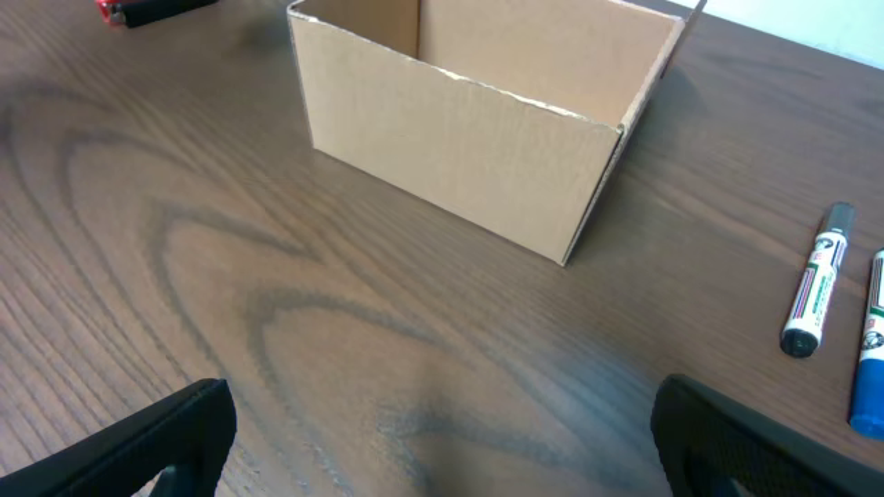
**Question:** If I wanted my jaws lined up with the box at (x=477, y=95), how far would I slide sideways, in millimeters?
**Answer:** 18 millimeters right or so.

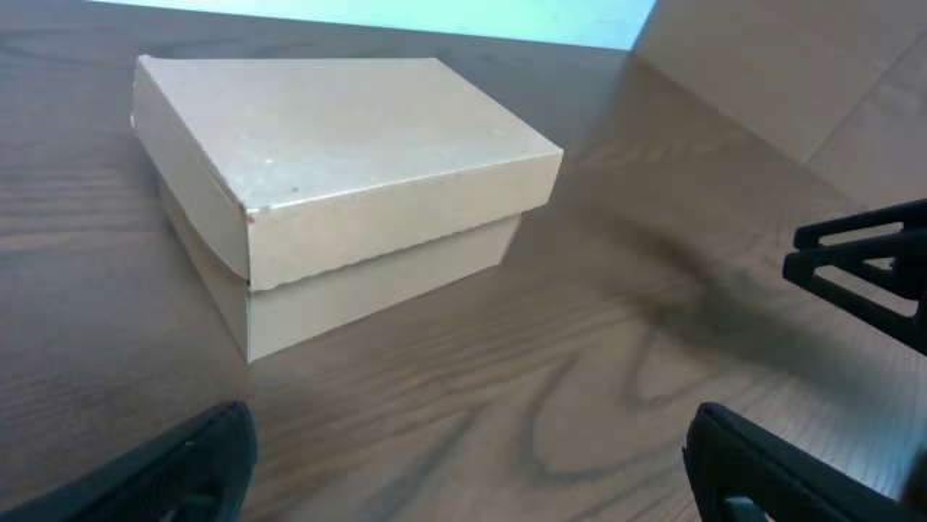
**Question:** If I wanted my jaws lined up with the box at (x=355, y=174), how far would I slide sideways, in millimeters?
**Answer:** 49 millimeters left or so.

